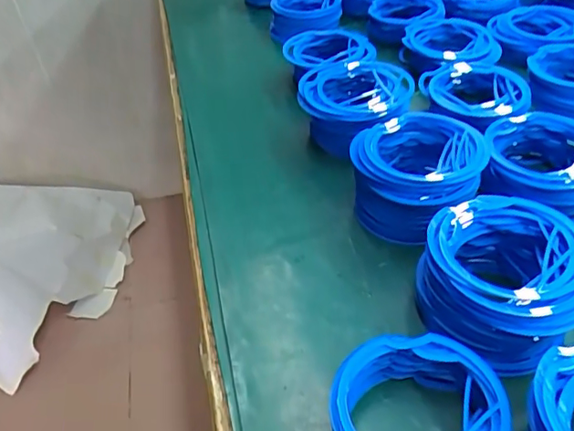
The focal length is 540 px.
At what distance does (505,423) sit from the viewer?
0.300m

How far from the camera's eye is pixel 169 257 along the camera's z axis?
1499 millimetres

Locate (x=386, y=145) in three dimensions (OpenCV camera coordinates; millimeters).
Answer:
(87, -61, 477)

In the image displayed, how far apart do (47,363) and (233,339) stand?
105.2 cm

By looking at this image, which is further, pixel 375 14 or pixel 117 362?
pixel 117 362

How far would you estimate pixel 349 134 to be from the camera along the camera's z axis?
20.72 inches

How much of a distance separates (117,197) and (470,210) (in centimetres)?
136.7

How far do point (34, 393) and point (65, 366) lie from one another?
0.083m

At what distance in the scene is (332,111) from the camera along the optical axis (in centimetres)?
52.8

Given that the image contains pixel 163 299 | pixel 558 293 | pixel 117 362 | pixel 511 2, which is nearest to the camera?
pixel 558 293

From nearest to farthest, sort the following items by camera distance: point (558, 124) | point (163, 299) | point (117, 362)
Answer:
point (558, 124) → point (117, 362) → point (163, 299)

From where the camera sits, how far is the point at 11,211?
1.396 meters

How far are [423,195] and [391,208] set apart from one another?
0.029 metres

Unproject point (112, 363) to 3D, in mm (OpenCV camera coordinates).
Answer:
(-413, 351, 1289)

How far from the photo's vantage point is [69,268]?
1377mm

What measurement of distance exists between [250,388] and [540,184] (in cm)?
28.5

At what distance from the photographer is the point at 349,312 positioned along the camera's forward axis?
0.407m

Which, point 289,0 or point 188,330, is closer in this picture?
point 289,0

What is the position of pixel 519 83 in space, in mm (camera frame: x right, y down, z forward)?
(249, -141, 583)

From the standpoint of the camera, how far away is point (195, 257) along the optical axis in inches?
17.99

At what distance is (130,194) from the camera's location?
1611 millimetres

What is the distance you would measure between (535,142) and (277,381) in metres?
0.330

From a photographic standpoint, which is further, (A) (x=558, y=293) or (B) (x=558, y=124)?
(B) (x=558, y=124)
